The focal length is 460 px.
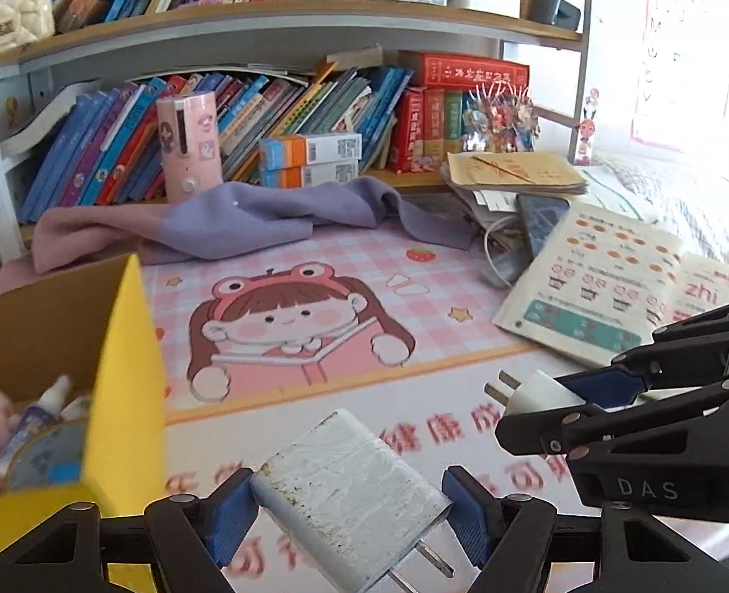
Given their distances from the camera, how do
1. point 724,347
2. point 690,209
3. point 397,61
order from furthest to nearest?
point 690,209 → point 397,61 → point 724,347

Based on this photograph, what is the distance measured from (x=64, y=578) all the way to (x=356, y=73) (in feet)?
2.605

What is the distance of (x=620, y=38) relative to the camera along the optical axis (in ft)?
3.049

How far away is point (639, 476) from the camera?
0.102 metres

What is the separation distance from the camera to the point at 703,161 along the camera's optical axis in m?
1.176

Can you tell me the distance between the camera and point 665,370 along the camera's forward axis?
18.0 centimetres

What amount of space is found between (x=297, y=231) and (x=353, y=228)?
0.288ft

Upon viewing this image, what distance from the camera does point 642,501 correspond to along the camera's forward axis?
102 millimetres

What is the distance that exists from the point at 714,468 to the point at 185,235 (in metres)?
0.545

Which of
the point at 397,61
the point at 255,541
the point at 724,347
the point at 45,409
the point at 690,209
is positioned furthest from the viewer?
the point at 690,209

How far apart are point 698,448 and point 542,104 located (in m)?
0.911

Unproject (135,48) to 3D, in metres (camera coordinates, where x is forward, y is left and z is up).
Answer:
(0.677, 0.402, 0.465)

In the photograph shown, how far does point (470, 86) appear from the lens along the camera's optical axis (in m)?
0.742

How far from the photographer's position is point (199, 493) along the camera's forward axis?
10.76 inches

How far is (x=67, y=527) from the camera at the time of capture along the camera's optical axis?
70 mm

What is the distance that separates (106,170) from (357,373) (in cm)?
52.6

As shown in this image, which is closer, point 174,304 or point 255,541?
point 255,541

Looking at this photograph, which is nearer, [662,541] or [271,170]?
[662,541]

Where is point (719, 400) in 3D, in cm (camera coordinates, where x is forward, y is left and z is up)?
(10.2, -10.3, -2.5)

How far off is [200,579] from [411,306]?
427 millimetres

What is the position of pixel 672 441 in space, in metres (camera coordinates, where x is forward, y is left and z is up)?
(0.101, -0.084, -0.036)

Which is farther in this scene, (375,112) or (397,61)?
(397,61)

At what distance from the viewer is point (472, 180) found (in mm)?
574
